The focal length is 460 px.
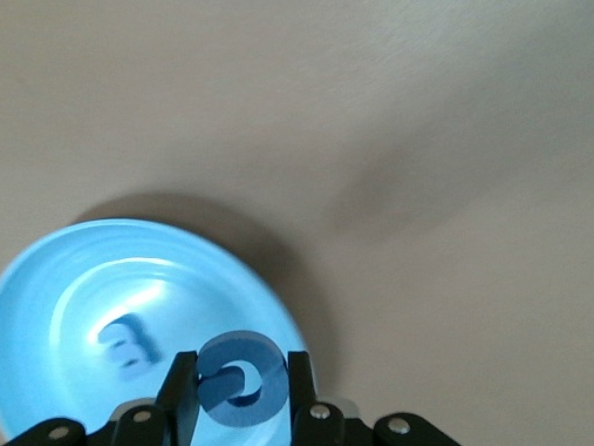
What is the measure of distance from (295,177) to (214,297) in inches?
3.22

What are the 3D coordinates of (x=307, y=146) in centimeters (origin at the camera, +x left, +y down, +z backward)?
(-0.5, -4.0, -23.7)

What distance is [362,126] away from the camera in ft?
0.762

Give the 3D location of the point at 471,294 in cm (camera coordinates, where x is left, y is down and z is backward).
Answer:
(-9.4, 3.8, -25.2)

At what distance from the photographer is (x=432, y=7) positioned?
215 mm

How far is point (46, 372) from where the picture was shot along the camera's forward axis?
10.73 inches

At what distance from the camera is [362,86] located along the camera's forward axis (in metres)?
0.227

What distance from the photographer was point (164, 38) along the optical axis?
22.7 centimetres

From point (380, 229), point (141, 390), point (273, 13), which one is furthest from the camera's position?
point (141, 390)

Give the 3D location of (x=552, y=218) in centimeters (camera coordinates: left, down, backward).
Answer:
(-13.0, -0.2, -23.8)

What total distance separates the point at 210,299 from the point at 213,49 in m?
0.136

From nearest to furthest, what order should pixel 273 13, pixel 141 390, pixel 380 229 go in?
pixel 273 13 → pixel 380 229 → pixel 141 390

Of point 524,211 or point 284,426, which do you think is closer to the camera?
point 524,211

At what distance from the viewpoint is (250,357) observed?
0.515 ft

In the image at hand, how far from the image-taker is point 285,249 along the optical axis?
253 mm

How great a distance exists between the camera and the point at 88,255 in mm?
248

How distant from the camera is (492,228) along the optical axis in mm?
241

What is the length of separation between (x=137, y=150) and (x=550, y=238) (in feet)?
0.732

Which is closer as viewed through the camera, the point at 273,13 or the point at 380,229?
the point at 273,13

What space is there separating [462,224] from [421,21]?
0.104 metres

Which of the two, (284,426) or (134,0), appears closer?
(134,0)

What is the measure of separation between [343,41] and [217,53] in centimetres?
6.4

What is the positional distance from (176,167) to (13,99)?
0.327 feet
